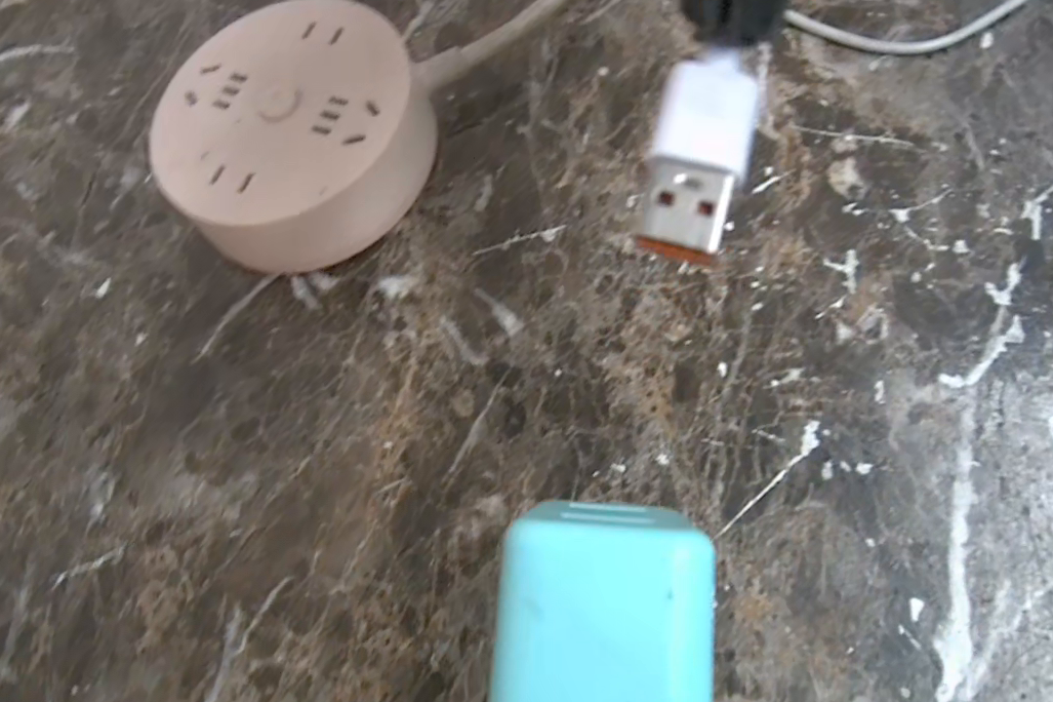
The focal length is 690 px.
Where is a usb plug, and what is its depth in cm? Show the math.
Position in the image: (700, 149)
Opposite edges: (674, 258), (725, 49)
Apparent size = √((725 − 674)² + (258 − 49)²) = 215 px
Physical size ≈ 3.1 cm
Distance from the camera = focal length × physical size / apparent size = 690 × 3.1 / 215 = 9.9 cm
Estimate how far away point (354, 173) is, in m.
0.23
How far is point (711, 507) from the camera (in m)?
0.21
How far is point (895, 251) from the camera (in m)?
0.23
